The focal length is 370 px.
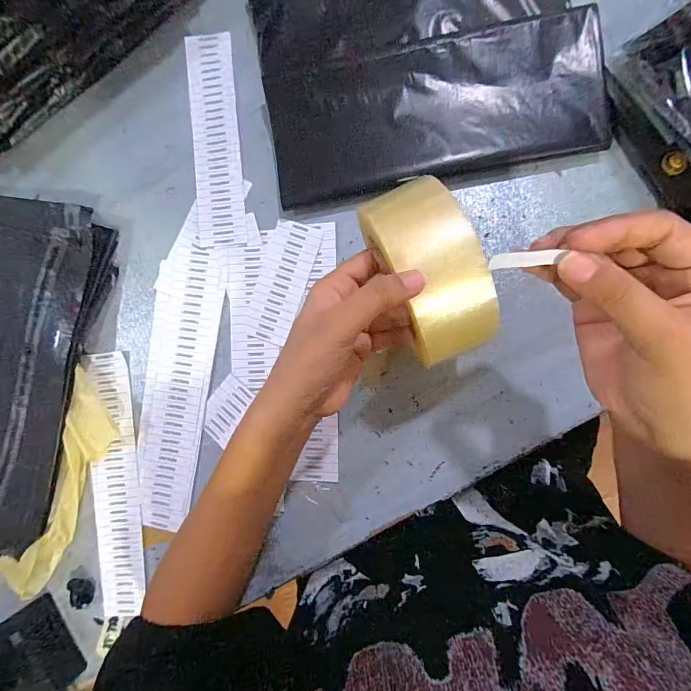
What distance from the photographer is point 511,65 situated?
31.0 centimetres

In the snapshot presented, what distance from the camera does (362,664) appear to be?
0.717 feet

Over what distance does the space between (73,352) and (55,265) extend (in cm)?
7.7

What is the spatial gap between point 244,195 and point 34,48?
0.194 meters

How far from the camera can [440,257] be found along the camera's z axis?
20.4 cm

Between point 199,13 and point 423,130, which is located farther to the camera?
point 199,13

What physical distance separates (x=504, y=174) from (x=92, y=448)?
435 millimetres

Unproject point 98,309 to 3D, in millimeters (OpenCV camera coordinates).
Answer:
(-224, -33, 336)

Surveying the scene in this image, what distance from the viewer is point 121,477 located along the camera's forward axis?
1.119 ft

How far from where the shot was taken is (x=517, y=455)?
311mm

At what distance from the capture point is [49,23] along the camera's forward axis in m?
0.296

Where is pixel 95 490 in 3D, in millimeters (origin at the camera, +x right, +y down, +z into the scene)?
(-230, 133, 339)

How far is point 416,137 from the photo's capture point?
0.317 metres

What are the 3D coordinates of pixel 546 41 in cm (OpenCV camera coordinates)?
(16.6, -25.0, 30.5)

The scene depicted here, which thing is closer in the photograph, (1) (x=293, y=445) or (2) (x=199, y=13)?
(1) (x=293, y=445)

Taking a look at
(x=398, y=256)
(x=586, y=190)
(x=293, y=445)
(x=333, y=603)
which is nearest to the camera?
(x=398, y=256)

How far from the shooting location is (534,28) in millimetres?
302

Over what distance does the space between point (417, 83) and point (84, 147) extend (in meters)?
0.313

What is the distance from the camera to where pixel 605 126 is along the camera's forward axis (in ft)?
1.003

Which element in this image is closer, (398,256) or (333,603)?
(398,256)

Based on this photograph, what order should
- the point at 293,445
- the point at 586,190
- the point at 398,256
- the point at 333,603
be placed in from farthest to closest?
the point at 586,190 > the point at 333,603 > the point at 293,445 > the point at 398,256

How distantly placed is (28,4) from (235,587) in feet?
1.541

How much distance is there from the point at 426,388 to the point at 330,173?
208 millimetres
